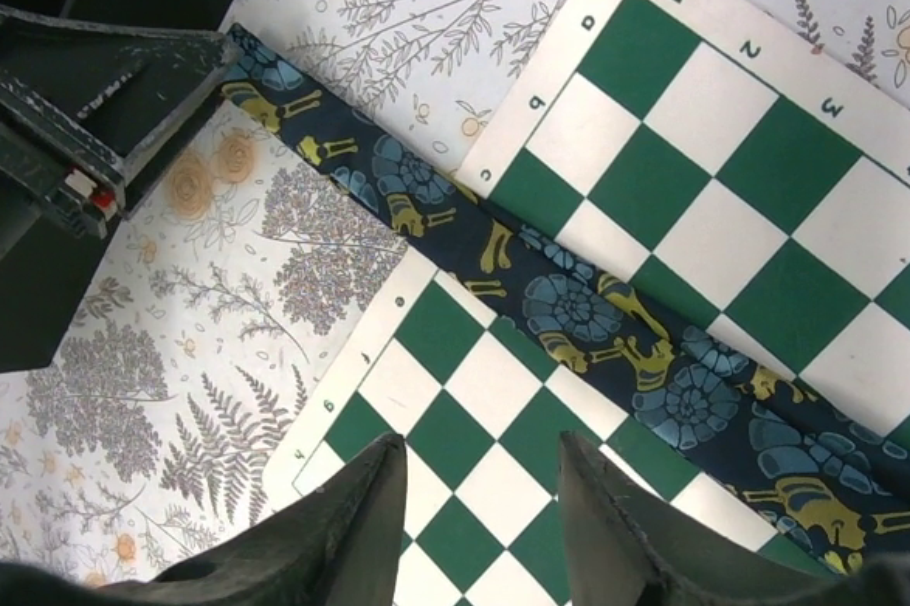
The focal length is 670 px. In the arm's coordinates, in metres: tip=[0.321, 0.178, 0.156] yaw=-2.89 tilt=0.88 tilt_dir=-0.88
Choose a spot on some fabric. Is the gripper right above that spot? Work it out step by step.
Fabric: at (703, 395)
Where the gripper would land: (637, 379)
Error right in the picture ~ 0.025 m
Error up in the picture ~ -0.006 m
Picture right, in the arm's axes = (cos(yaw), sin(yaw)) = (cos(-2.89), sin(-2.89)) = (-0.969, -0.249)
Picture up, in the arm's axes = (-sin(yaw), cos(yaw)) = (0.249, -0.969)
Move = error right * picture right + error up * picture up = 0.025 * (-0.969, -0.249) + (-0.006) * (0.249, -0.969) = (-0.026, 0.000) m
Goal = tip + move = (0.321, 0.178) + (-0.026, 0.000) = (0.295, 0.178) m
Length of the move = sqrt((-0.026)**2 + 0.000**2) = 0.026 m
Lined up (within 0.02 m)? 0.026 >= 0.02, so no
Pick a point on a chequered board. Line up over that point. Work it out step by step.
Chequered board: at (689, 148)
Where the gripper would land: (637, 379)
Error right in the picture ~ 0.016 m
Error up in the picture ~ 0.092 m
Picture right, in the arm's axes = (cos(yaw), sin(yaw)) = (cos(-2.89), sin(-2.89)) = (-0.969, -0.249)
Picture up, in the arm's axes = (-sin(yaw), cos(yaw)) = (0.249, -0.969)
Move = error right * picture right + error up * picture up = 0.016 * (-0.969, -0.249) + 0.092 * (0.249, -0.969) = (0.007, -0.093) m
Goal = tip + move = (0.321, 0.178) + (0.007, -0.093) = (0.328, 0.085) m
Length of the move = sqrt(0.007**2 + (-0.093)**2) = 0.093 m
Lined up before the move (within 0.02 m)? 0.093 >= 0.02, so no
